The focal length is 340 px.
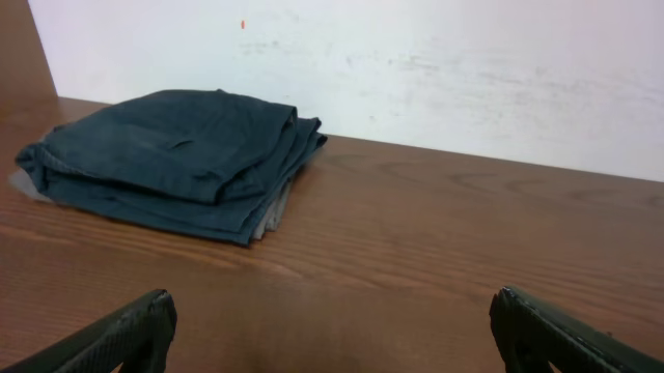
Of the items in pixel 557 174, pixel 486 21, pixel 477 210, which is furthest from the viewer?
pixel 557 174

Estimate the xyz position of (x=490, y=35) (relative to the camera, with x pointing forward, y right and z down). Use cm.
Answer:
(50.2, 23.4, -22.8)

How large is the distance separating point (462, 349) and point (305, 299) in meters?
0.14

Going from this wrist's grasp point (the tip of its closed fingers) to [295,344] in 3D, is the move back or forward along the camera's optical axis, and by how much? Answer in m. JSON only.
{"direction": "forward", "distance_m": 0.165}

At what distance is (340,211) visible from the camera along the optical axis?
41.6 centimetres

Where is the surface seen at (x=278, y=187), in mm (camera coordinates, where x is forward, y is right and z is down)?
(394, -65, -1)

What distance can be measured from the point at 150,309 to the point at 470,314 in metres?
0.29

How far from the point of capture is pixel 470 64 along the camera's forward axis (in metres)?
0.53

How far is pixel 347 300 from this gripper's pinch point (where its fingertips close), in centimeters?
21.8

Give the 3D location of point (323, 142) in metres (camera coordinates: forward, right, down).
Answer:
(0.508, -0.016, -0.068)

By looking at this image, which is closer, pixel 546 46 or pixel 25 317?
pixel 25 317

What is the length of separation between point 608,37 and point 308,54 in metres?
0.45

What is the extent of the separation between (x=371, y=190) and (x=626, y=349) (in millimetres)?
408

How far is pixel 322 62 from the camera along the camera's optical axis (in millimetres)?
540

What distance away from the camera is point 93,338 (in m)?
0.07

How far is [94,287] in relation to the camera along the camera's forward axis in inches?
11.09

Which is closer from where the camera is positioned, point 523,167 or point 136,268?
point 136,268

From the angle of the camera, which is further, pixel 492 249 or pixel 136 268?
pixel 492 249

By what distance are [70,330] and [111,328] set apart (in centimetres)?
24.6

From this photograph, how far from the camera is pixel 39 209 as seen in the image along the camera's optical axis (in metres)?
0.36

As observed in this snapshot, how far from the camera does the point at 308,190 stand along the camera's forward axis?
17.70 inches

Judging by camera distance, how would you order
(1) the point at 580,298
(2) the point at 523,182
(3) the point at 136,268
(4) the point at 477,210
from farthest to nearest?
(2) the point at 523,182, (4) the point at 477,210, (1) the point at 580,298, (3) the point at 136,268

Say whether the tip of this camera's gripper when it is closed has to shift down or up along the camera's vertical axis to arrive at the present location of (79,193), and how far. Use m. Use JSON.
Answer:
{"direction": "up", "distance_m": 0.028}

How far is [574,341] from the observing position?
0.07 meters

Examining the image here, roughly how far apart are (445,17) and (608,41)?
24.5cm

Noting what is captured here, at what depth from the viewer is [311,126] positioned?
47.9cm

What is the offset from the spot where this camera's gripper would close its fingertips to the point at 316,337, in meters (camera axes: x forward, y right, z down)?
(0.173, -0.013, 0.086)
